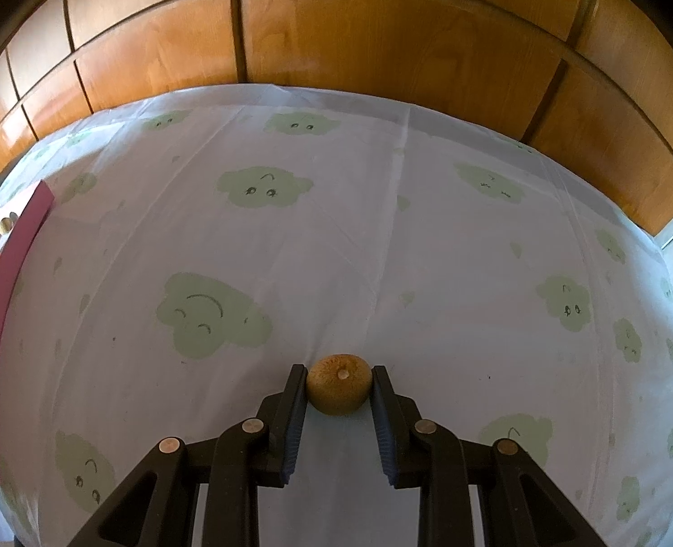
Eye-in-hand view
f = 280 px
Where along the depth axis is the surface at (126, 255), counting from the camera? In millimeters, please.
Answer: 144 millimeters, roughly.
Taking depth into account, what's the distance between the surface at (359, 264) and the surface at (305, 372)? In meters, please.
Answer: Best guess: 0.067 meters.
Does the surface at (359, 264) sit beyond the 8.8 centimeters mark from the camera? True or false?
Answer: true
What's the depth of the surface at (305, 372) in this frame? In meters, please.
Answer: Looks like 0.111 meters.
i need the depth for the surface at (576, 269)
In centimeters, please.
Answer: Around 17.1 centimeters.
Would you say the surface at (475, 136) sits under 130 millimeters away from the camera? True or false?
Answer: false
